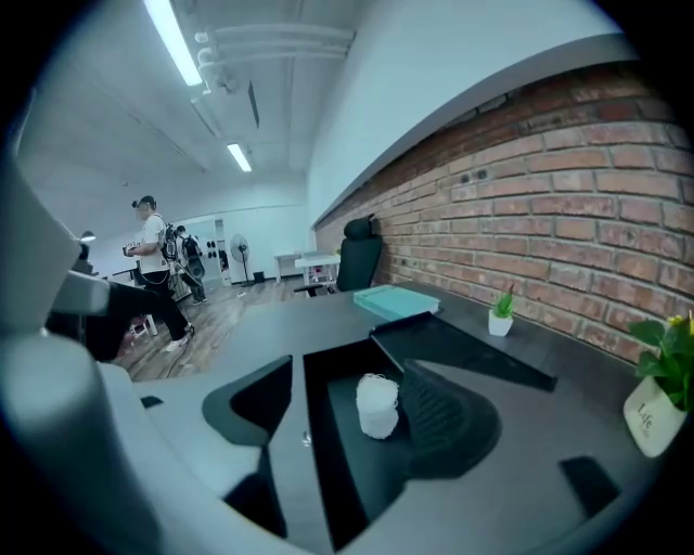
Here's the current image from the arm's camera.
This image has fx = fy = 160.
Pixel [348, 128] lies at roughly 1.025 m from the camera.
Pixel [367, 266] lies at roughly 1.051 m from the camera.
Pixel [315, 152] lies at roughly 2.442 m from the camera.
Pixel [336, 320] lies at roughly 0.476 m from the camera.
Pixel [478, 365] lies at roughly 0.161 m from the camera.
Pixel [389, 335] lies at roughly 0.258 m from the camera.
